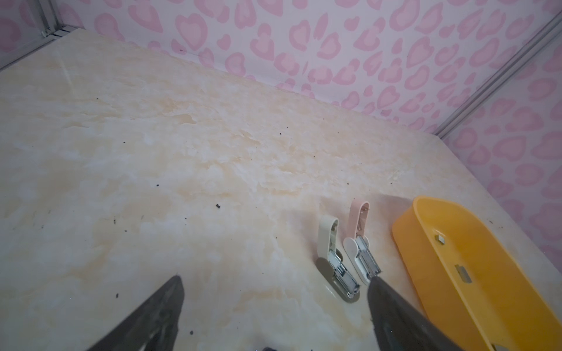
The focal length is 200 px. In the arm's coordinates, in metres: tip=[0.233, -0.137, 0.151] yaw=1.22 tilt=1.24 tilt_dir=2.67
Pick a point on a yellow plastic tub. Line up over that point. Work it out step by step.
Yellow plastic tub: pixel (483, 302)
Spot straight below the gripper: (223, 333)
Gap right in the image ~ 0.405 m
Gap up in the image ~ 0.045 m
Image right, in the arm's axes = (cos(yaw), sin(yaw)) = (cos(1.22), sin(1.22)) = (0.344, 0.939)
Image up, in the arm's axes = (-sin(yaw), cos(yaw)) = (-0.939, 0.344)
Move = gap right * image right + gap up * image up = 0.405 * (0.344, 0.939) + 0.045 * (-0.939, 0.344) = (0.097, 0.396) m
Target = tip + move = (0.233, -0.137) + (0.097, 0.396) = (0.330, 0.259) m
Length of the move = sqrt(0.097**2 + 0.396**2) = 0.408 m
Already lined up (within 0.02 m)? 0.408 >= 0.02, so no
